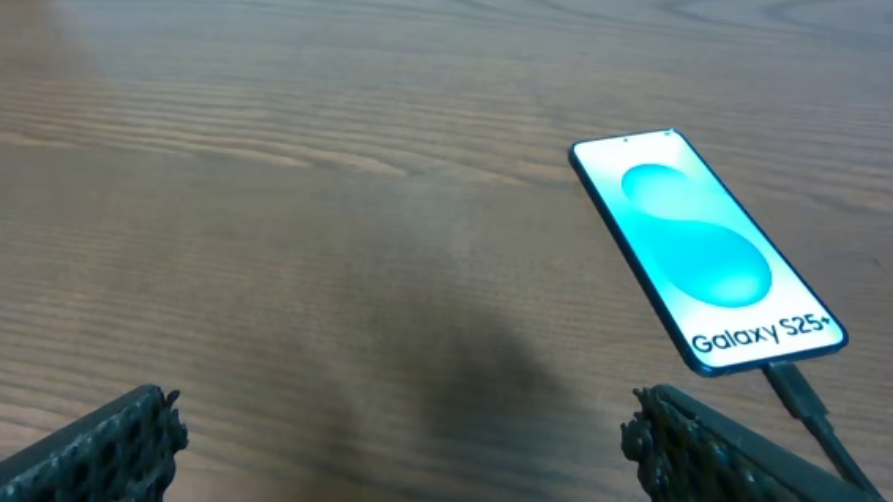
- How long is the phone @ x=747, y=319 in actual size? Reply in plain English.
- The longest measurement of the phone @ x=747, y=319 is around 0.155 m.
